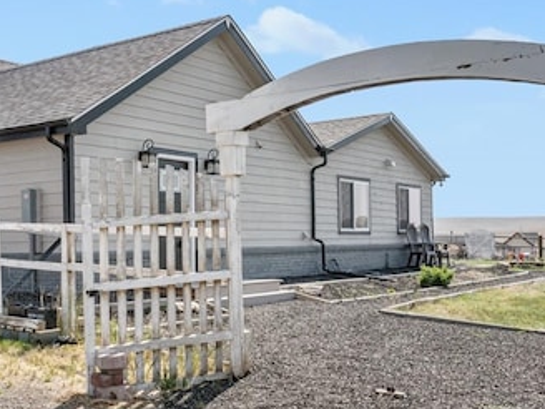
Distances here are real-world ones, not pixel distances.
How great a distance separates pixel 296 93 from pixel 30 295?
6958mm

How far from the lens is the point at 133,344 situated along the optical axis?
738 cm

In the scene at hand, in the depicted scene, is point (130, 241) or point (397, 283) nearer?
point (130, 241)

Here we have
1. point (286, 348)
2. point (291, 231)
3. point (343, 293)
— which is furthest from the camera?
point (291, 231)

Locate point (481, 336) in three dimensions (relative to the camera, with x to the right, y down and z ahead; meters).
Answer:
(2.41, 1.52, 9.71)

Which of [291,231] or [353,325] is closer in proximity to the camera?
[353,325]

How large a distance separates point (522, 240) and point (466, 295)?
17127mm

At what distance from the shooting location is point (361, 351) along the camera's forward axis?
887 cm

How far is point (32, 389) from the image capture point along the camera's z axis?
24.3ft

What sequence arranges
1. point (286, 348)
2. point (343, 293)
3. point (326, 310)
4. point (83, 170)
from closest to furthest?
point (83, 170) → point (286, 348) → point (326, 310) → point (343, 293)

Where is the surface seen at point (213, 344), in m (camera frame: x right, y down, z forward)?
(-0.59, 1.39, 8.08)

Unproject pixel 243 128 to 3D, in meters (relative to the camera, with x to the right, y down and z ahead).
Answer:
(-0.29, -0.75, 7.96)

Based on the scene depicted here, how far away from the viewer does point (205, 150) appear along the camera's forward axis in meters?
16.2

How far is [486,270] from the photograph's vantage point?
73.2 feet

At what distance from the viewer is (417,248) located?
77.0ft

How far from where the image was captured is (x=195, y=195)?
779 centimetres

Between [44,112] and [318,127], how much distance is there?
10336 mm

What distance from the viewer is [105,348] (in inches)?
285

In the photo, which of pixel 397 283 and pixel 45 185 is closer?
pixel 45 185

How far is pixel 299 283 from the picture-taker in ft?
54.3

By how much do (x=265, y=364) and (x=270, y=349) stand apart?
74 centimetres

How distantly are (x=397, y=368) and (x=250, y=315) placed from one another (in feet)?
13.3

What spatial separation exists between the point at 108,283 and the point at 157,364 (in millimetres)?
901
